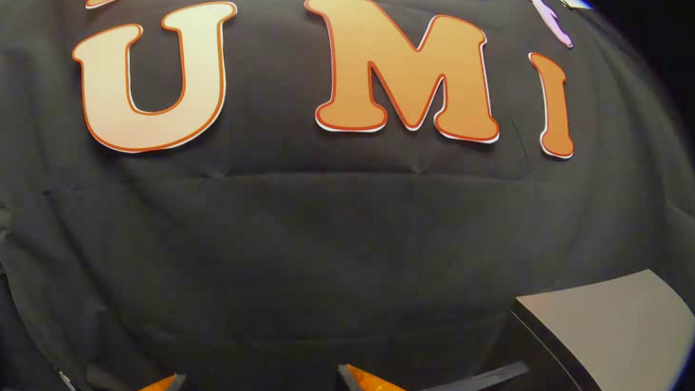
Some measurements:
Distance of pixel [173, 305] from the lens? (Unit: centimetres) Round it. Leave out the unit. 48
pixel [32, 131] vs pixel [249, 377], which is further away pixel [249, 377]
camera to pixel [60, 352] distance pls
(Unit: centimetres) Round it. Leave out the unit. 35
In this picture, how far from the camera is pixel [159, 318]? (Unit: centimetres) Round it. Leave out the unit. 48
Distance from camera to pixel [316, 276]: does it exceed 24 cm? Reply YES or NO. YES
Report the depth value at pixel [51, 330]. (Unit: centimetres) Round it. Leave out the unit. 35
Pixel [159, 318] from pixel [316, 276], distance? (Unit: centimetres) Round it. Leave out the unit. 34
